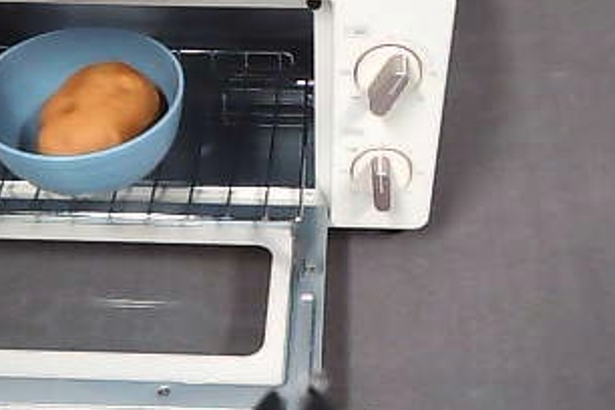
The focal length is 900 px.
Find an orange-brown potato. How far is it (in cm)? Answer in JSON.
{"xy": [107, 103], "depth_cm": 53.4}
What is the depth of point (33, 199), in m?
0.589
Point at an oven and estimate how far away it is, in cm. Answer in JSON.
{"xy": [159, 298], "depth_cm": 59.2}
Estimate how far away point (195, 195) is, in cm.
58.4
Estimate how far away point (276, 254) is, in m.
0.584
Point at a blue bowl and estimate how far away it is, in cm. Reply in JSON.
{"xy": [13, 87], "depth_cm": 55.8}
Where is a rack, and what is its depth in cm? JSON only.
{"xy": [240, 157], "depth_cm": 59.9}
